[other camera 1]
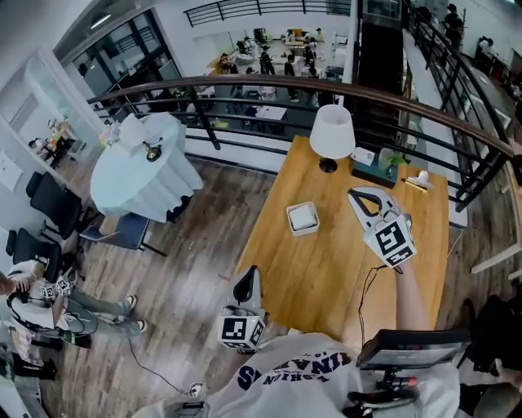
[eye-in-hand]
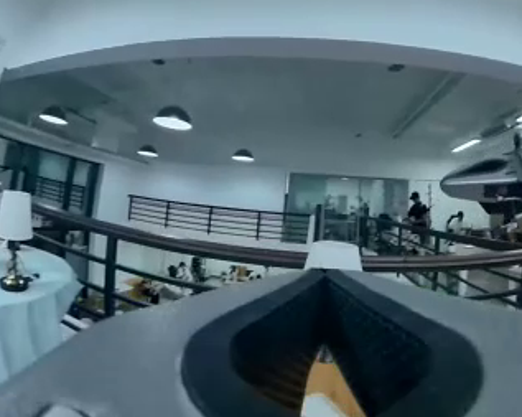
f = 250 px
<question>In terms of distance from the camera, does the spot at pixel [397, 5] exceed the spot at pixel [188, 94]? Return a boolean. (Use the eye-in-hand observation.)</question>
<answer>false</answer>
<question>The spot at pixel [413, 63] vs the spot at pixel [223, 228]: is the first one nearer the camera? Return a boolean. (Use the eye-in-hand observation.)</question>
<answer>true</answer>
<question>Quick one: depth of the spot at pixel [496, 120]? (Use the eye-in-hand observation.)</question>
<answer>358 centimetres</answer>
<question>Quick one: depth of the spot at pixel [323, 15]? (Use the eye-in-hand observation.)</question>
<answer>116 centimetres</answer>
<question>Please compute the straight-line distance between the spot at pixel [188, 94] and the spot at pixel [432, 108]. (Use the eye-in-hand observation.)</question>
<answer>509 centimetres</answer>
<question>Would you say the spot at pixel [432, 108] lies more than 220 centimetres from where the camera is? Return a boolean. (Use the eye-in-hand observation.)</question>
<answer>true</answer>
